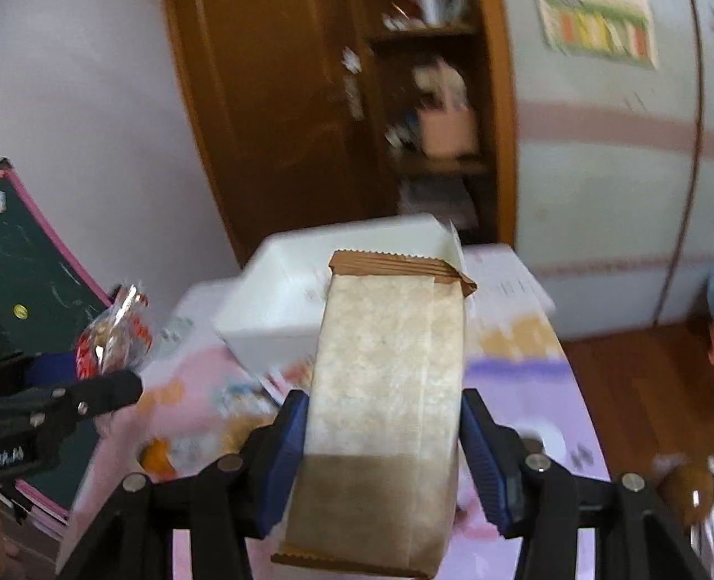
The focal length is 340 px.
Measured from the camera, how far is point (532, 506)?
5.7cm

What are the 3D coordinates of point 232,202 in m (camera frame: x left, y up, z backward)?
(0.654, 0.462, -1.666)

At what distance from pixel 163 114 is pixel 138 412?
1351 millimetres

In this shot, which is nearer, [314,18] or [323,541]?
[323,541]

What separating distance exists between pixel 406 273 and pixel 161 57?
1727mm

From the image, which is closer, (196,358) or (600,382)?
(196,358)

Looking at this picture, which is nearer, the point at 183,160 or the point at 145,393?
the point at 145,393

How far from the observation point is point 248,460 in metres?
0.080

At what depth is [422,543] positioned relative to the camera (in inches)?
3.26

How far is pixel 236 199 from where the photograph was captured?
1656 millimetres

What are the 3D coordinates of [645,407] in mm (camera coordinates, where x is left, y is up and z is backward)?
(-1036, -413, -845)

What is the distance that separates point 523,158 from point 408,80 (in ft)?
2.362

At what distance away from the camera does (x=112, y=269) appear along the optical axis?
3.149 feet

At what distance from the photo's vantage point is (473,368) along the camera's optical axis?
382 mm

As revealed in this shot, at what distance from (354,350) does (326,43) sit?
1526 mm

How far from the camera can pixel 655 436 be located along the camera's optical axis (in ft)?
2.438

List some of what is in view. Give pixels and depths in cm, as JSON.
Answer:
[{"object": "long tan paper-wrapped pack", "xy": [382, 409], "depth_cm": 10.8}]

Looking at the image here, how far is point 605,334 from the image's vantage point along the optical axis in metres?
1.148
